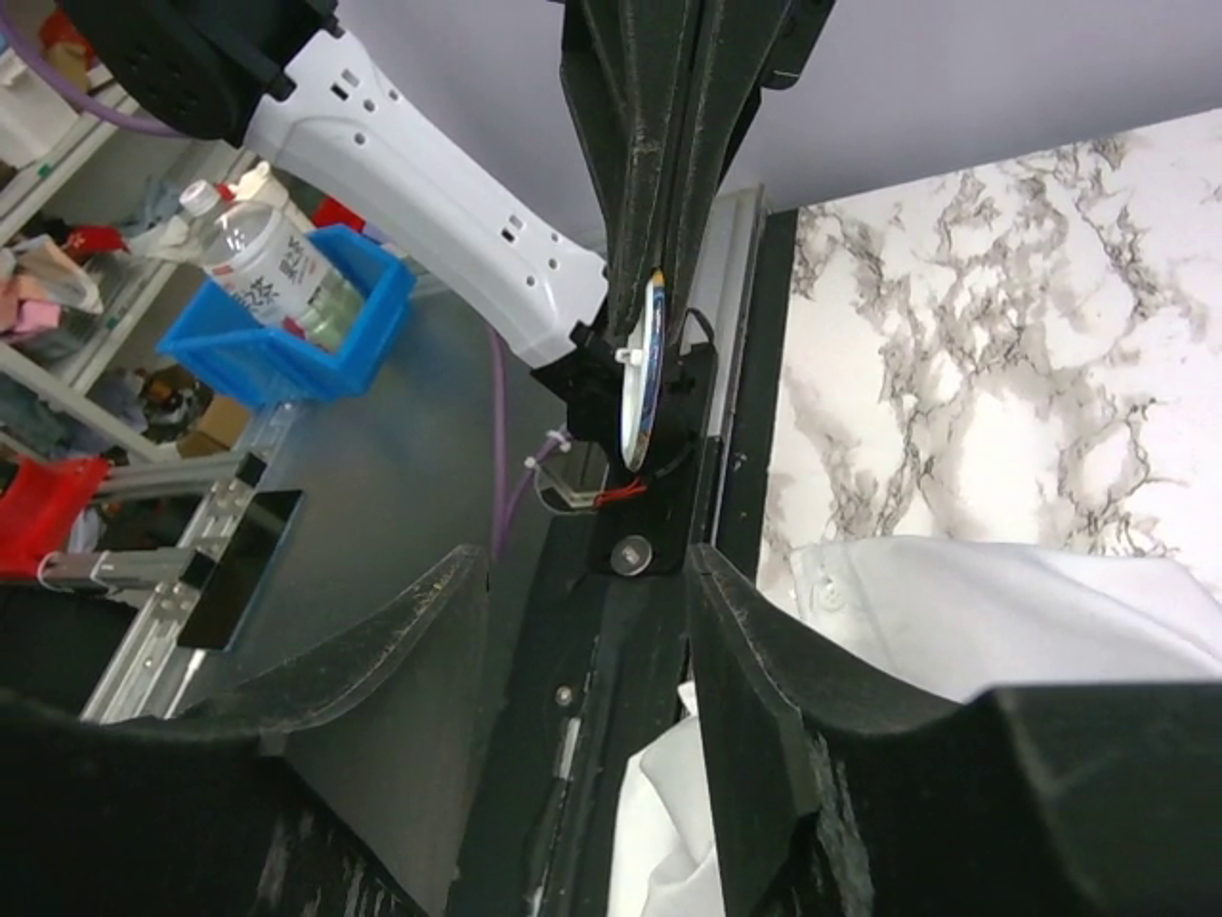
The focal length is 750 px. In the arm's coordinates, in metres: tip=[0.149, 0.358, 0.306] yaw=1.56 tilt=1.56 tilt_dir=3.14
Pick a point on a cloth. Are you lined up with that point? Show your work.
Cloth: pixel (961, 619)
Going straight down, the gripper lands at: (849, 854)
Offset right in the picture ≈ 0.074 m
Offset up in the picture ≈ 0.045 m
Picture right, in the arm's axes = (cos(yaw), sin(yaw)) = (cos(1.56), sin(1.56)) = (0.011, 1.000)
Picture up, in the arm's axes = (-sin(yaw), cos(yaw)) = (-1.000, 0.011)
Move = offset right · picture right + offset up · picture up = 0.074 · (0.011, 1.000) + 0.045 · (-1.000, 0.011) = (-0.044, 0.074) m
New position = tip + move = (0.149, 0.358) + (-0.044, 0.074) = (0.105, 0.432) m
Distance to move = √((-0.044)² + 0.074²) = 0.086 m
Lined up (within 0.02 m)? 0.086 ≥ 0.02, so no
